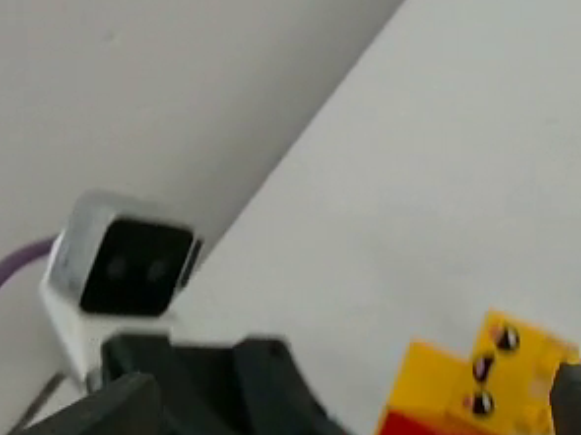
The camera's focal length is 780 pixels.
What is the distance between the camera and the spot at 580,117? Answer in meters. Roughly 0.529 m from the viewpoint.
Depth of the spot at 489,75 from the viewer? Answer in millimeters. I'd estimate 613 mm.
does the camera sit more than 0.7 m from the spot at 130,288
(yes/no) No.
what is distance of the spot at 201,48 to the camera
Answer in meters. It's roughly 0.742 m from the lens.
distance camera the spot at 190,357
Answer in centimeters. Estimated at 29.6 cm.
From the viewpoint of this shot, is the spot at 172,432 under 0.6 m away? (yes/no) Yes.
